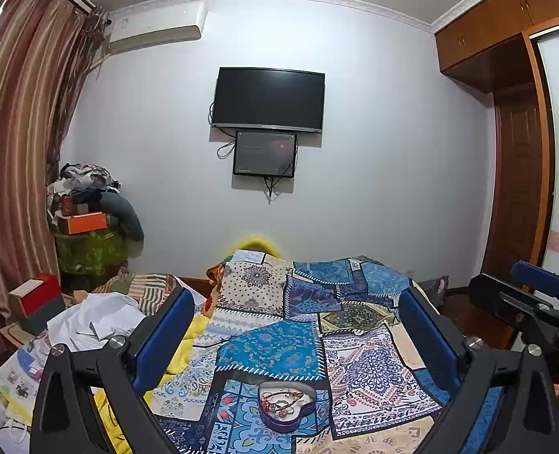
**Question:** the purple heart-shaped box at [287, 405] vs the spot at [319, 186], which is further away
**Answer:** the spot at [319, 186]

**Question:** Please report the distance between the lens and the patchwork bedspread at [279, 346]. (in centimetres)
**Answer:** 51.1 cm

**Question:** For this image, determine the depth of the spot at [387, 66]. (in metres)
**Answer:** 1.513 m

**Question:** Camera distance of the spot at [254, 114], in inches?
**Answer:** 59.1 in

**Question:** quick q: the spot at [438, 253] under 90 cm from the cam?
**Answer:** nope

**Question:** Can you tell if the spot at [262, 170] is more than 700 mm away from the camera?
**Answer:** yep

